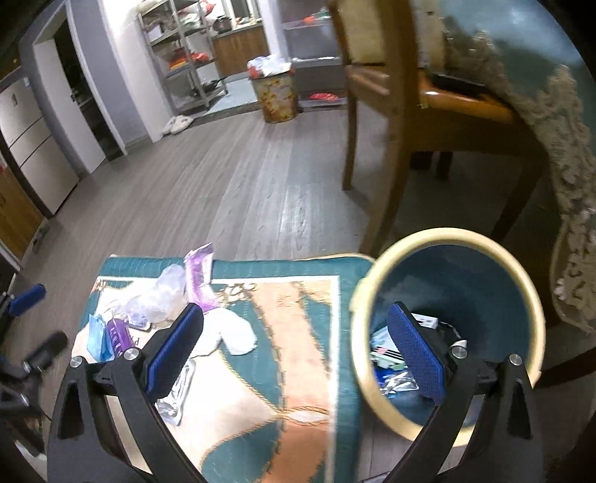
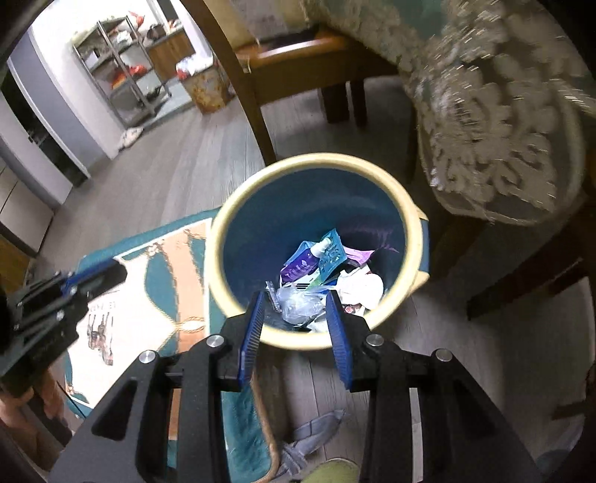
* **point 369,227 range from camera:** 35.9 cm
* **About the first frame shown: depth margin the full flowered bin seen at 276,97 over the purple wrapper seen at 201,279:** 72.0 cm
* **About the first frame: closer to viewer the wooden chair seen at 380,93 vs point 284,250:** The wooden chair seen at 380,93
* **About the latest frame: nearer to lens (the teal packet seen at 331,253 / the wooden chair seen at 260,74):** The wooden chair
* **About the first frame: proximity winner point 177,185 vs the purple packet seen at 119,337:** The purple packet seen at 119,337
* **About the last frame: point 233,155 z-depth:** 82.6 cm
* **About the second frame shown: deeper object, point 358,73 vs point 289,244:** Point 289,244
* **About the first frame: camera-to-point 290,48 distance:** 91.4 cm
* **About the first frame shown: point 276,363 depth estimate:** 22.3 cm
